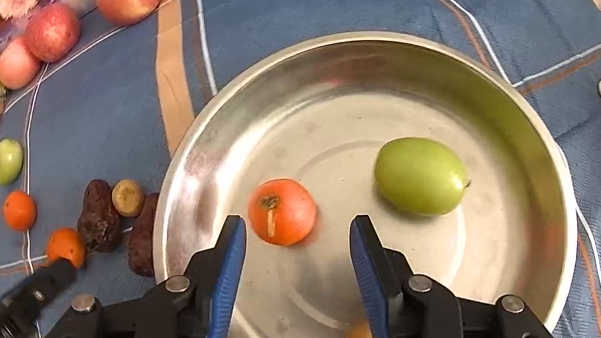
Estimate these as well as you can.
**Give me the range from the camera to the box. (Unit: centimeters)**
not in this picture

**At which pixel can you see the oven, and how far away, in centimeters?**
not visible

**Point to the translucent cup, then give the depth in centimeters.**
can't see any translucent cup

